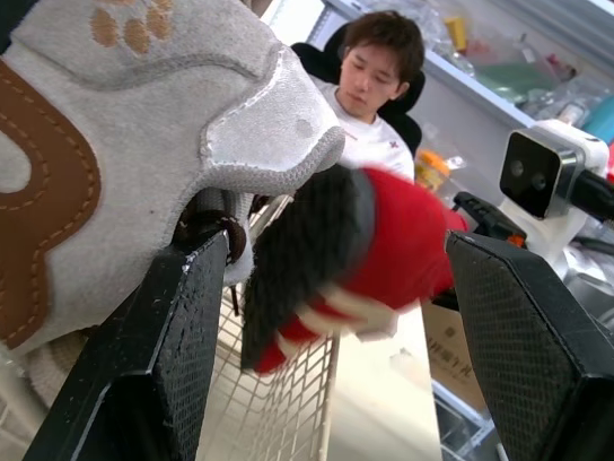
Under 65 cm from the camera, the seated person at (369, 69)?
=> nope
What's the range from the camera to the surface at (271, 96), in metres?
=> 0.099
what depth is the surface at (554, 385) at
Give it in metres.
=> 0.063
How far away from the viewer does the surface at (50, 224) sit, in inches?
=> 3.3
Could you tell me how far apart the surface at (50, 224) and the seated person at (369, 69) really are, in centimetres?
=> 114.3
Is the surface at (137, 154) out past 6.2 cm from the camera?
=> yep
